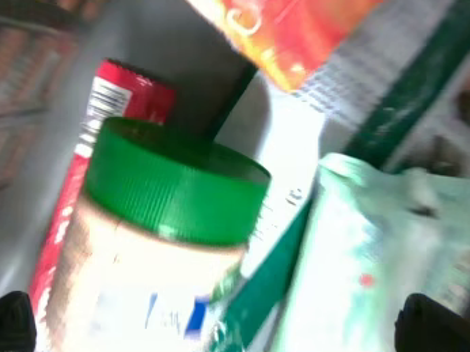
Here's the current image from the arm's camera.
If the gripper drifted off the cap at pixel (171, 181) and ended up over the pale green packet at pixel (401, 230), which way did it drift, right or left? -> right
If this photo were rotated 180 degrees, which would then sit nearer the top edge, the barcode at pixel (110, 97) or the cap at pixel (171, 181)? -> the cap
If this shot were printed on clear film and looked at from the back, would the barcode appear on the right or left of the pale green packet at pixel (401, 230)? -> right
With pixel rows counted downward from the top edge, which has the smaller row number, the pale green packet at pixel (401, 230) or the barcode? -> the barcode
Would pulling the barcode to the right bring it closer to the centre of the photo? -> yes
